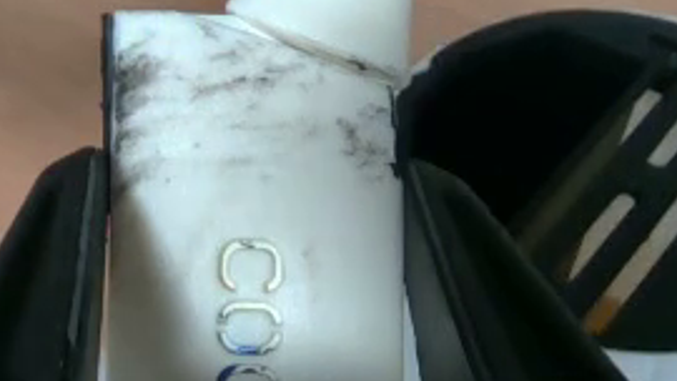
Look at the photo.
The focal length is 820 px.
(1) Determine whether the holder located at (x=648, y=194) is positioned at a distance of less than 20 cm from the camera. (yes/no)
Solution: No.
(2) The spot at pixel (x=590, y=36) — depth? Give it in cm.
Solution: Approximately 30.8 cm.
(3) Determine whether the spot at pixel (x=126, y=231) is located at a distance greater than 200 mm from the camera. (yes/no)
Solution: No.
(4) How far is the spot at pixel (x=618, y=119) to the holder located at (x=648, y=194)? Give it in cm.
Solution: Approximately 2.9 cm.
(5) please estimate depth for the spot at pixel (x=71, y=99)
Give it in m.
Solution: Approximately 0.615 m.
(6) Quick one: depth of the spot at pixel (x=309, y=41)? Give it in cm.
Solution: Approximately 13.5 cm.
